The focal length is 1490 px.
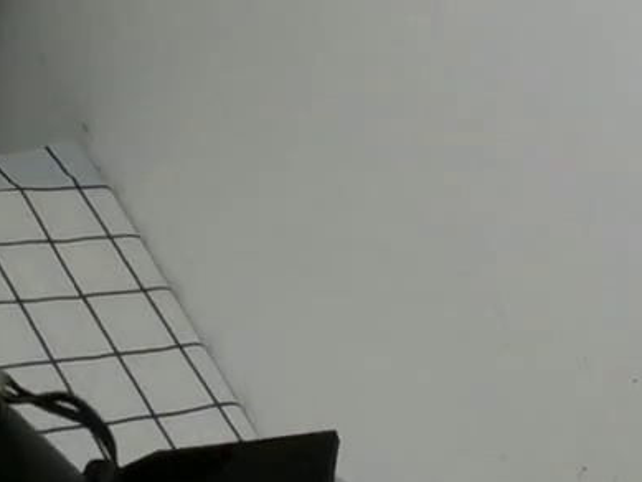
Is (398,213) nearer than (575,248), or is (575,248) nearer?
(575,248)

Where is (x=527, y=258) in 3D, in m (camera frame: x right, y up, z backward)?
(0.088, -0.008, -0.644)

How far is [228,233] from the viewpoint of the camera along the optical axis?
84.2 centimetres

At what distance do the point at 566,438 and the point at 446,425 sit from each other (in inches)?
3.06

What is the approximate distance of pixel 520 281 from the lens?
0.65 m

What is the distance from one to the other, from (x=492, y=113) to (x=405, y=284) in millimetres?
101

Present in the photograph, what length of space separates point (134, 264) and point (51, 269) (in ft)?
0.18

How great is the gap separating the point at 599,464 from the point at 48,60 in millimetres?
542

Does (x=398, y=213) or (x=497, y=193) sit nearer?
(x=497, y=193)

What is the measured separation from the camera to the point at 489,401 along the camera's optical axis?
2.193ft

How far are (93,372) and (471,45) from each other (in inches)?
11.29

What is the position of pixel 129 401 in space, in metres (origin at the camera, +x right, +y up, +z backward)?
(-0.104, -0.088, -0.808)

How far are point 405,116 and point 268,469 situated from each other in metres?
0.35

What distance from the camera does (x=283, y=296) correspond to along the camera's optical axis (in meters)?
0.80

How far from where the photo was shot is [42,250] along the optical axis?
2.895 feet

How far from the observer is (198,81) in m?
0.86

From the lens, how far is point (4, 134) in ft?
3.53

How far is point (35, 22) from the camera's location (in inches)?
40.41

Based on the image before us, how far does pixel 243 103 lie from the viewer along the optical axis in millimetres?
823

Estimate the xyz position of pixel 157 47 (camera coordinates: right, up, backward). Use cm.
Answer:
(-9.7, 11.5, -89.6)
